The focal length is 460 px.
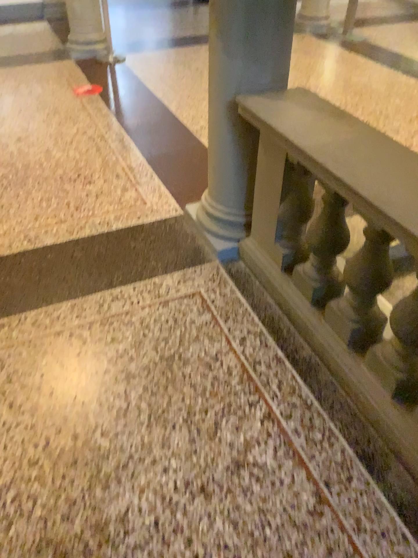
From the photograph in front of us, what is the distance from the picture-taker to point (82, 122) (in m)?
4.27

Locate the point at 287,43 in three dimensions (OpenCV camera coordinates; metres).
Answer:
(0.36, -1.05, 2.14)

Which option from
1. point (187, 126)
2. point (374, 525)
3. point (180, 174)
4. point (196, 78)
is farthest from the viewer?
point (196, 78)

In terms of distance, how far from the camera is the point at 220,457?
1724 mm

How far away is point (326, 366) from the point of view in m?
2.01

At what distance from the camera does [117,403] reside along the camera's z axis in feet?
6.23

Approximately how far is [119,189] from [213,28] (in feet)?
4.48

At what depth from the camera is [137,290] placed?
2418 millimetres

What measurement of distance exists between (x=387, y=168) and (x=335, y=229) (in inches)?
17.5

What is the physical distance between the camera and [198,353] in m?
2.10

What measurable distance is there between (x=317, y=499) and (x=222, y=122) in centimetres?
168

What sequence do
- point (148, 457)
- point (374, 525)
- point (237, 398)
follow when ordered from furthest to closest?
point (237, 398), point (148, 457), point (374, 525)

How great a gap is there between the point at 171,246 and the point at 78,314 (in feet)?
2.28

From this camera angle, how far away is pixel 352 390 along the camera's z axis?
1.87m

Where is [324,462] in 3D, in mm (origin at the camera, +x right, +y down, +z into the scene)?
(428, 695, 1711)

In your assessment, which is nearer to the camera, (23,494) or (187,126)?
(23,494)

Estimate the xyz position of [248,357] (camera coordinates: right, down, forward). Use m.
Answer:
(0.18, 0.38, 2.08)

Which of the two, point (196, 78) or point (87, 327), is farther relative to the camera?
point (196, 78)

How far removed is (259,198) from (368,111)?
9.53ft

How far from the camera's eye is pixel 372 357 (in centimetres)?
176

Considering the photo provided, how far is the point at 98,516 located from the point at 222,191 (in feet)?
5.39

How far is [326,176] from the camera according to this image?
1.55 meters

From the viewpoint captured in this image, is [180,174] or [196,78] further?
[196,78]
